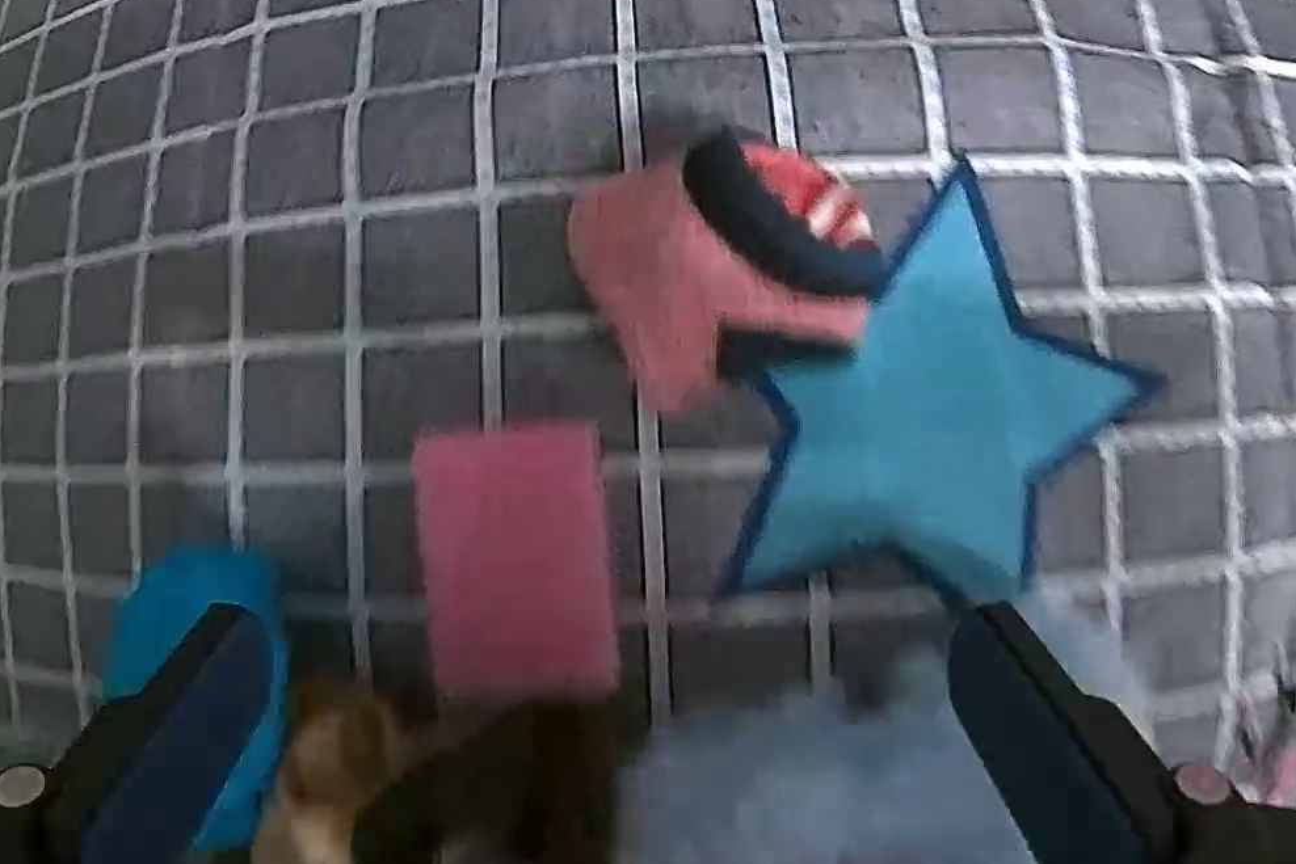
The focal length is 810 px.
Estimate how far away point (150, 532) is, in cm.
23.2
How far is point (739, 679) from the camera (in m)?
0.20
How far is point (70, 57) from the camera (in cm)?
26.3
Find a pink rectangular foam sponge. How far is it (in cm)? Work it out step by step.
Position in the image: (506, 502)
Edge pixels: (423, 574), (607, 555)
Size in pixels = sqrt((607 - 423)**2 + (574 - 555)**2) = 185 px
Physical size ~ 4.6 cm
Depth = focal length * physical size / size in pixels = 810 * 4.6 / 185 = 20.1 cm
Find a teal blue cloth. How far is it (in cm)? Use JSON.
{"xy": [193, 578], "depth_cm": 16.7}
